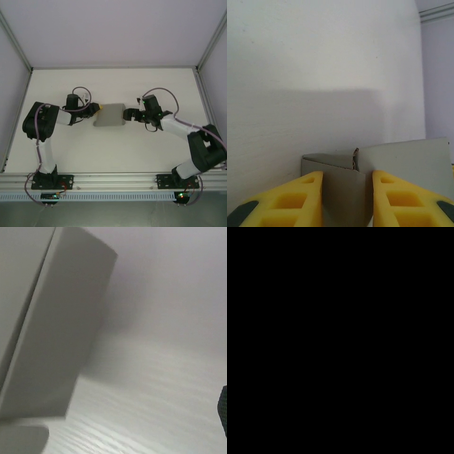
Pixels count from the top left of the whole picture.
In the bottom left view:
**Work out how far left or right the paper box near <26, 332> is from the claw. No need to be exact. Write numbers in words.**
left four centimetres

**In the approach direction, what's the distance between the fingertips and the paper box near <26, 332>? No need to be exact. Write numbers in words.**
three centimetres

